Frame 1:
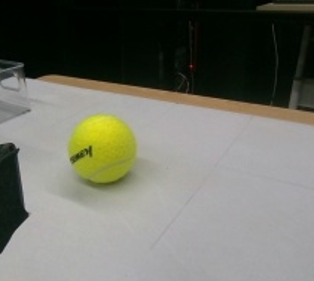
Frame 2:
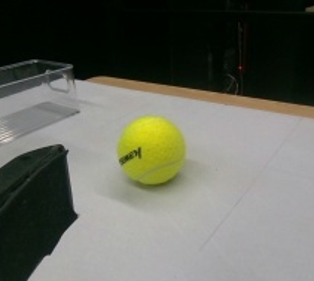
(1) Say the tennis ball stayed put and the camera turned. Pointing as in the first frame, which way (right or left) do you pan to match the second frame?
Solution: left
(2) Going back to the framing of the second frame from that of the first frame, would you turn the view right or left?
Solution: left
